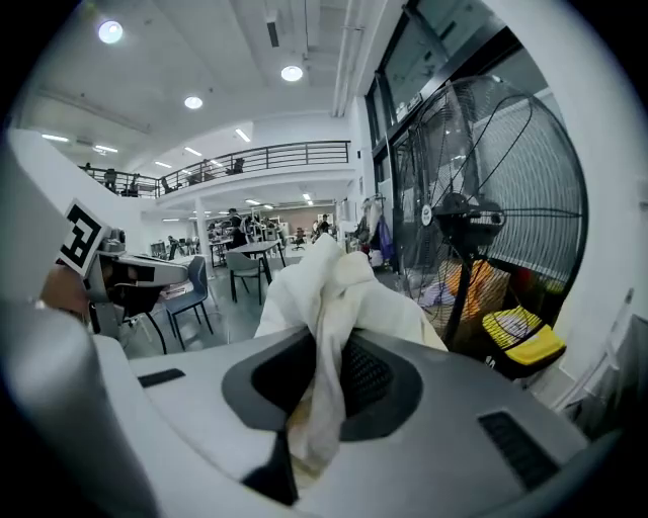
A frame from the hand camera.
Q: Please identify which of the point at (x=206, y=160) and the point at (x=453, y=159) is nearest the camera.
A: The point at (x=453, y=159)
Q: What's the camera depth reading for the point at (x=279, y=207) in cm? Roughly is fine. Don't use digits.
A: Five hundred ninety-four centimetres
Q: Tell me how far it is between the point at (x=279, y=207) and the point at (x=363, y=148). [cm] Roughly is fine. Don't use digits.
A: Three hundred ninety-two centimetres
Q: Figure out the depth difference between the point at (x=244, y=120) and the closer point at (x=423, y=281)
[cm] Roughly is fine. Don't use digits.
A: Two hundred sixty-two centimetres
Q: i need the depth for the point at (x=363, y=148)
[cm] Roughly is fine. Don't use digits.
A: Three hundred thirty-one centimetres
